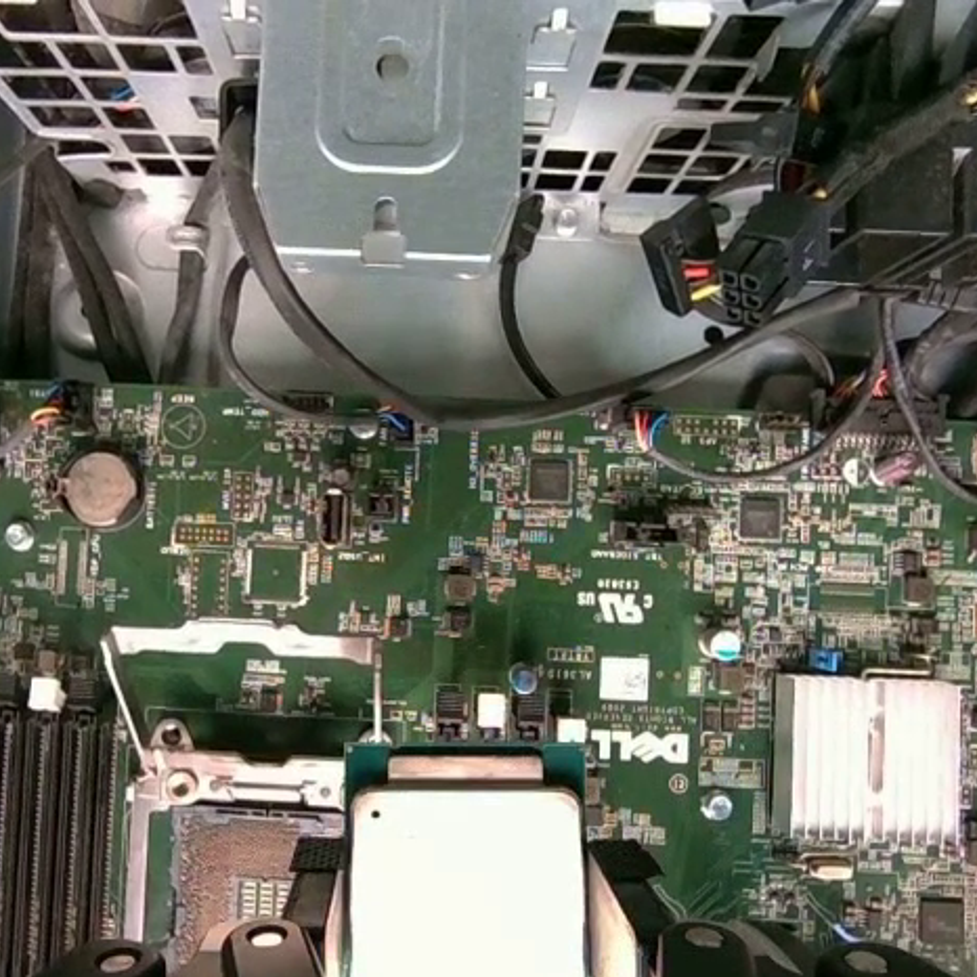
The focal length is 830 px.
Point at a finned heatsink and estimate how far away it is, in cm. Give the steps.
Pixel: (869, 755)
Opposite edges: (774, 758), (958, 764)
Apparent size = sqrt((958 - 774)**2 + (764 - 758)**2) = 184 px
Actual size ~ 4.6 cm
Depth = focal length * actual size / apparent size = 830 * 4.6 / 184 = 20.7 cm
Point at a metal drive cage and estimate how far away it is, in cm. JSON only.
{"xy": [391, 124], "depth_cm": 15.0}
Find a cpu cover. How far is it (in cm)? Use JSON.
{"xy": [242, 636], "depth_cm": 22.8}
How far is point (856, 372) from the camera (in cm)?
23.0
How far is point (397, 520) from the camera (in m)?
0.229
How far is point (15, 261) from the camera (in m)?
0.249
